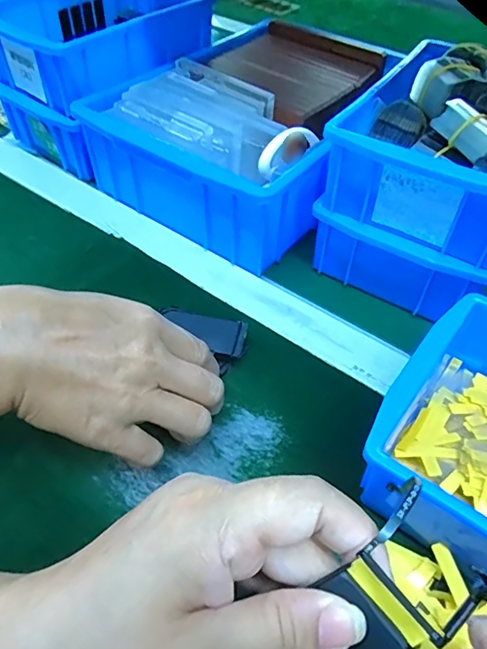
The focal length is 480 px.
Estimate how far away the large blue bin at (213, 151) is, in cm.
44.7
